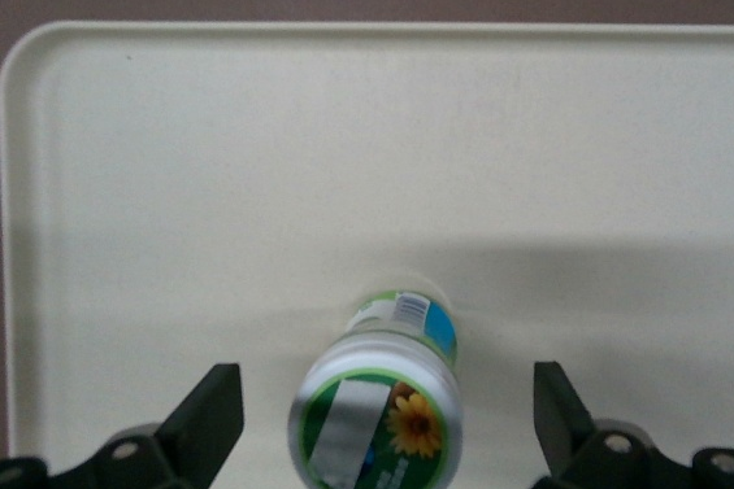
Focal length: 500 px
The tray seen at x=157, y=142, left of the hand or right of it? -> Looks like left.
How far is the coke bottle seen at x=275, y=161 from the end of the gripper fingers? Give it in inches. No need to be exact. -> I'd need a view that shows the coke bottle, and this one doesn't.
